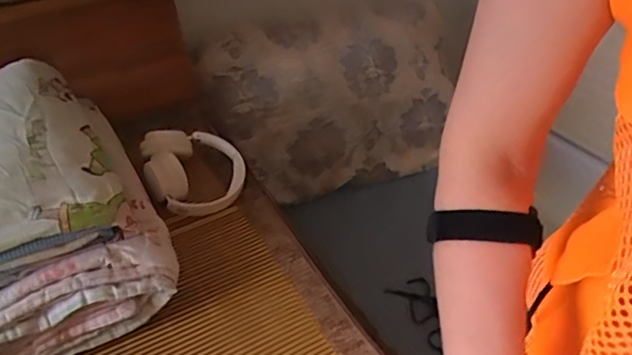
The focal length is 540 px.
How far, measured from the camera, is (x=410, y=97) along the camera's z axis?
1410mm

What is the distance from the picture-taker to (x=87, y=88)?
96.6 cm

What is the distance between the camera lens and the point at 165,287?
690 mm

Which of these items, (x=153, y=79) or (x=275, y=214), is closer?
(x=275, y=214)

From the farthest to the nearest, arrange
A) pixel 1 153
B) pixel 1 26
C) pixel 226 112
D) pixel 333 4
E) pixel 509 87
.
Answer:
pixel 333 4
pixel 226 112
pixel 1 26
pixel 1 153
pixel 509 87

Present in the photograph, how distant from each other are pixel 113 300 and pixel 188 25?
0.606m

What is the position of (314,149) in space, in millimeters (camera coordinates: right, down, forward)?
(-4, -67, 1296)

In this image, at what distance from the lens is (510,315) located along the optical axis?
1.188 ft

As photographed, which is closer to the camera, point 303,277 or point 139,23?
point 303,277

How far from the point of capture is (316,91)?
1.237 m

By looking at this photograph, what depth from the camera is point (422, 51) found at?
1.443m

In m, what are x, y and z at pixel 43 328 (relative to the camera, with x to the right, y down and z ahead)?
(-0.332, 0.183, 0.648)

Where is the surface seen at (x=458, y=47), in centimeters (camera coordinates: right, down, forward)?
(39.9, -36.6, 150.7)

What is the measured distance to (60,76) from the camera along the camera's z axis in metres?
0.873

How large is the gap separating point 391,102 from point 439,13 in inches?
11.94

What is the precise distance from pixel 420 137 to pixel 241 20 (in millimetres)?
597

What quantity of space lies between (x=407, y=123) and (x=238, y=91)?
0.491m

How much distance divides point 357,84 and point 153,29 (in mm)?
504

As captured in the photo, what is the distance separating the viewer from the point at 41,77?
840mm

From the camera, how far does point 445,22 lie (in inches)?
58.13

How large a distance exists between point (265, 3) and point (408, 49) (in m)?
0.412

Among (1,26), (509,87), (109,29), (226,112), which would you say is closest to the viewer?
(509,87)
